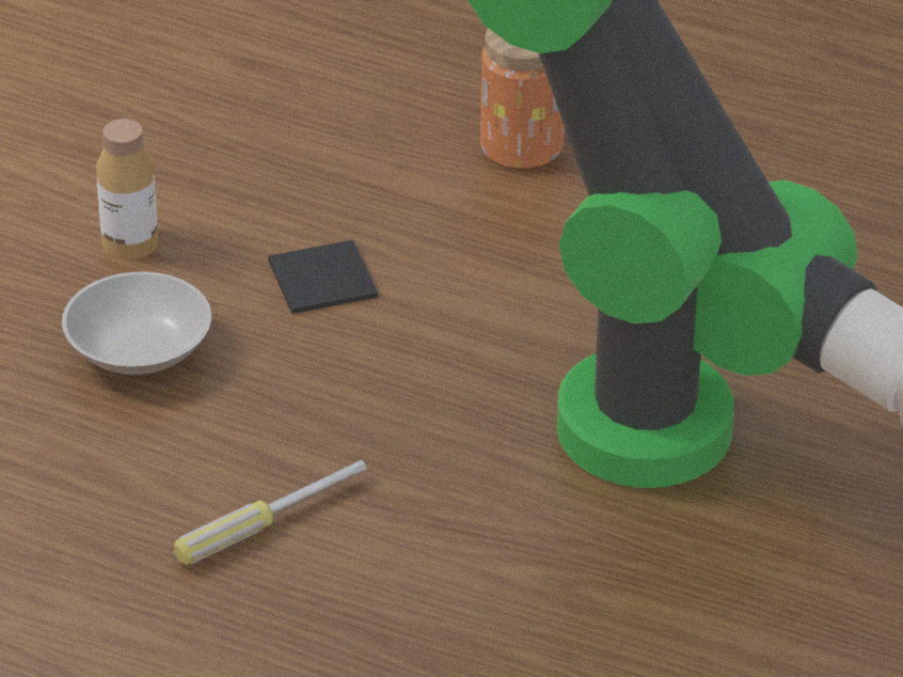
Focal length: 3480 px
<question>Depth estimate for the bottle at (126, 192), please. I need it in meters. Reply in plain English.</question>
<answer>The scene depth at the bottle at (126, 192) is 2.65 m.</answer>
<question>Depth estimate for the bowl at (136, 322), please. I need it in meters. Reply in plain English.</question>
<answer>The scene depth at the bowl at (136, 322) is 2.63 m.</answer>
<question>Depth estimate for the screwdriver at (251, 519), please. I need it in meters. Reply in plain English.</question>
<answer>The scene depth at the screwdriver at (251, 519) is 2.44 m.</answer>
